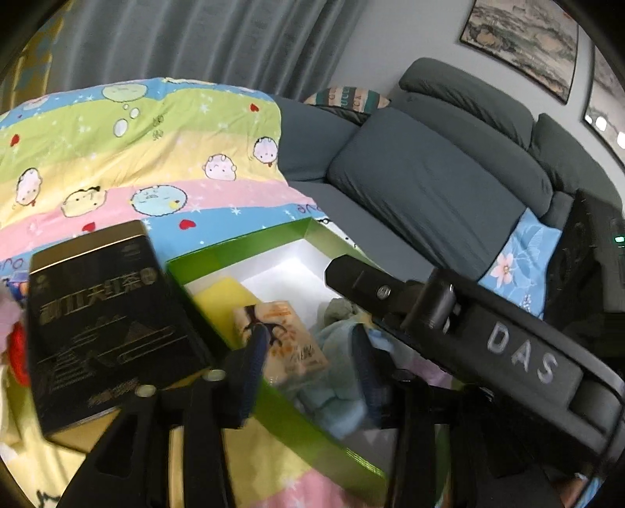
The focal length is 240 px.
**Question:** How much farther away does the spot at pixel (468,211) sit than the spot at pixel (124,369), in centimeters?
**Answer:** Roughly 43.7 centimetres

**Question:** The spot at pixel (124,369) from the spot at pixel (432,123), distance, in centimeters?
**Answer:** Roughly 92.2 centimetres

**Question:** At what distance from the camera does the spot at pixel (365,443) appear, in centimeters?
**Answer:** Roughly 17.7 centimetres

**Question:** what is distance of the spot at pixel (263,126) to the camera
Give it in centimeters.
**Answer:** Roughly 50.0 centimetres

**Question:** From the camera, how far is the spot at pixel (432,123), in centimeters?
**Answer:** Roughly 63.5 centimetres

